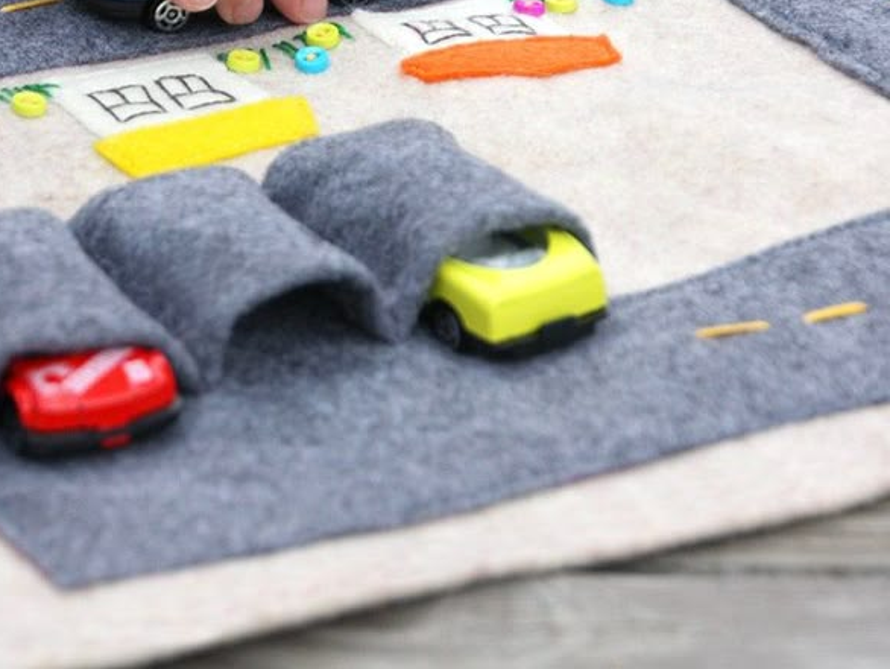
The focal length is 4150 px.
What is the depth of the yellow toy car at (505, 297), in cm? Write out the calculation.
Endpoints: (424, 313), (605, 283)
True span ~ 3.0 cm
Apparent span = sqrt((605 - 424)**2 + (313 - 283)**2) = 183 px
Distance from the camera = focal length * true span / apparent span = 4150 * 3.0 / 183 = 68.0 cm
